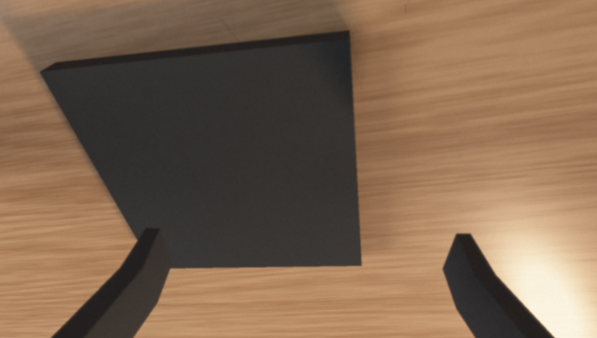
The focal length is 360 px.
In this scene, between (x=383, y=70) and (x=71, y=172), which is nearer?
(x=383, y=70)

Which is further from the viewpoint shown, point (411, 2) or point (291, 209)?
point (291, 209)

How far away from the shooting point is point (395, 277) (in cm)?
18.5

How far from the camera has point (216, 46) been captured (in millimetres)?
120

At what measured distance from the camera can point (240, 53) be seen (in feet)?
0.371

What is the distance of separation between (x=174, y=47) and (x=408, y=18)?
7.7cm

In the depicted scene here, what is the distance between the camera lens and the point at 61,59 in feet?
0.426

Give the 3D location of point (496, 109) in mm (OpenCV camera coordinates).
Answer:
(69, -20, 125)

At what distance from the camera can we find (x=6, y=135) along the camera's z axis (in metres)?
0.153

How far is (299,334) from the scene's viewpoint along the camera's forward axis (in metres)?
0.226

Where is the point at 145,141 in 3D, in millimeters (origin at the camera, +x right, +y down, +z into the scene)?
(-57, -10, 137)

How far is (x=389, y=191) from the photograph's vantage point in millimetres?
152

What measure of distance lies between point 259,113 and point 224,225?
2.33 inches

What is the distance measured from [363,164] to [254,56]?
6.0 cm

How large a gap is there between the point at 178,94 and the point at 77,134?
1.84 inches

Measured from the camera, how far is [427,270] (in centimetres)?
17.9

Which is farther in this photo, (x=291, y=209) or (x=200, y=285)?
(x=200, y=285)

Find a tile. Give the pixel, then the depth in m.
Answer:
[226,147], 0.135 m
